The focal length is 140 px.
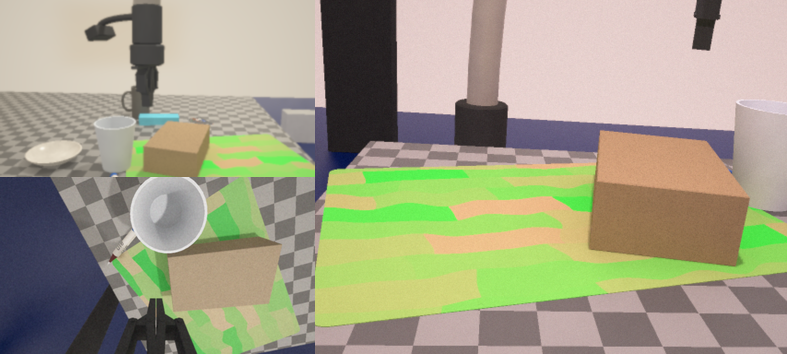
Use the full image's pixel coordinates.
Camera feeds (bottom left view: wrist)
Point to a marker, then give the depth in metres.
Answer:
(123,245), 0.279 metres

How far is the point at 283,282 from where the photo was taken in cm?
32.2

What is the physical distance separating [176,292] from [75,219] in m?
0.240

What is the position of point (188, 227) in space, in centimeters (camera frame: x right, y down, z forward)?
(4.7, -5.7, 21.3)

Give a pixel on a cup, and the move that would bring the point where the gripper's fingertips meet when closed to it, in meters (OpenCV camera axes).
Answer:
(168,213), offset (0.022, -0.140, 0.103)

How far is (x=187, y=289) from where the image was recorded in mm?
264

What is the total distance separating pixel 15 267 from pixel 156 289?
159.2 centimetres

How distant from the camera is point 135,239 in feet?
0.951

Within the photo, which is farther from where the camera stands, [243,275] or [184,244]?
[243,275]

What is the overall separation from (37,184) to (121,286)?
1.204 meters

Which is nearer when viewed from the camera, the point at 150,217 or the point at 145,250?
the point at 150,217

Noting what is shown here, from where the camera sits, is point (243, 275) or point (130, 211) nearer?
point (130, 211)

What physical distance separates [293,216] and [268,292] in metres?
0.149

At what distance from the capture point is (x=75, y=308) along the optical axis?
1.462 meters

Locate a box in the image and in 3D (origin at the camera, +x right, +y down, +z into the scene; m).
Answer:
(223, 274), at (0.116, 0.015, 0.249)

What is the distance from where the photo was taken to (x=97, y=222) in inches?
10.90

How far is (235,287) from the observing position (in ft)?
0.854

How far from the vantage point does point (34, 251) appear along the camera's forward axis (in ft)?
4.006

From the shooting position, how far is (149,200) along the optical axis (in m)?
0.227

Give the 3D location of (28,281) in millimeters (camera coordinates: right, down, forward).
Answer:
(-1208, 150, 1341)
